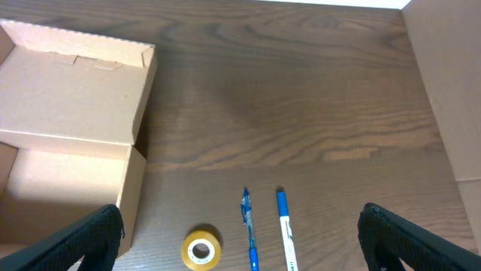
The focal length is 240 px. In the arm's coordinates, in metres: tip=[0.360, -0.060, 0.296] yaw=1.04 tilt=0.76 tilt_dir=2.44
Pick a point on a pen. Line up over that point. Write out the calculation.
Pen: at (246, 205)
Going straight down, the gripper lands at: (206, 217)
Offset right in the image ≈ 0.062 m
Offset up in the image ≈ 0.018 m
Image right, in the arm's axes = (cos(yaw), sin(yaw)) = (cos(1.04), sin(1.04)) = (0.506, 0.862)
Image up, in the arm's axes = (-sin(yaw), cos(yaw)) = (-0.862, 0.506)
Move = offset right × image right + offset up × image up = 0.062 × (0.506, 0.862) + 0.018 × (-0.862, 0.506) = (0.016, 0.063) m
New position = tip + move = (0.360, -0.060) + (0.016, 0.063) = (0.376, 0.003) m
Length of the move = √(0.016² + 0.063²) = 0.065 m
Lined up before the move (within 0.02 m)? 0.065 ≥ 0.02, so no
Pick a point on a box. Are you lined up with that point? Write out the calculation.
Box: at (77, 75)
Going straight down, the gripper lands at: (206, 217)
Offset right in the image ≈ -0.189 m
Offset up in the image ≈ 0.182 m
Image right, in the arm's axes = (cos(yaw), sin(yaw)) = (cos(1.04), sin(1.04)) = (0.506, 0.862)
Image up, in the arm's axes = (-sin(yaw), cos(yaw)) = (-0.862, 0.506)
Move = offset right × image right + offset up × image up = -0.189 × (0.506, 0.862) + 0.182 × (-0.862, 0.506) = (-0.253, -0.071) m
New position = tip + move = (0.360, -0.060) + (-0.253, -0.071) = (0.107, -0.131) m
Length of the move = √((-0.253)² + (-0.071)²) = 0.263 m
Lined up (within 0.02 m)? 0.263 ≥ 0.02, so no
